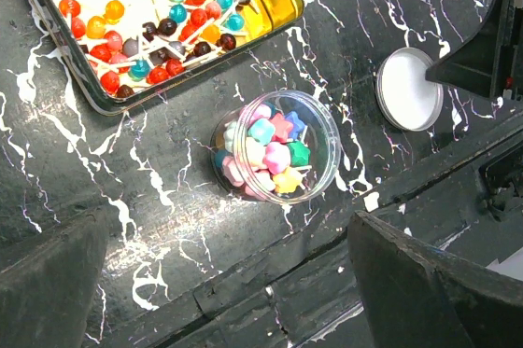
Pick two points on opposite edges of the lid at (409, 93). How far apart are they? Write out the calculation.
Actual span ≈ 8.7 cm
Endpoints: (409, 48), (409, 130)
Apparent span = 130 − 48 = 82 px
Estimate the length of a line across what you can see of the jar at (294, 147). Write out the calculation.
Actual span ≈ 10.0 cm
Endpoints: (212, 147), (340, 147)
Apparent span = 340 − 212 = 128 px
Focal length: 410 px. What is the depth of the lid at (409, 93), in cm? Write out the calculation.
Depth = focal length × actual span / apparent span = 410 × 8.7 / 82 = 43.5 cm
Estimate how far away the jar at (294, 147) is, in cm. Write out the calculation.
Depth = focal length × actual span / apparent span = 410 × 10.0 / 128 = 32.0 cm
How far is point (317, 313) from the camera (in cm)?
36.9
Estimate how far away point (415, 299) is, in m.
0.096
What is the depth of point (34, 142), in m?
0.277
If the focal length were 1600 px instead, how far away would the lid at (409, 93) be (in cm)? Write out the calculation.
Depth = focal length × actual span / apparent span = 1600 × 8.7 / 82 = 169.8 cm
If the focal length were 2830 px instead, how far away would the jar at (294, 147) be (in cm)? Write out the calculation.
Depth = focal length × actual span / apparent span = 2830 × 10.0 / 128 = 221.1 cm
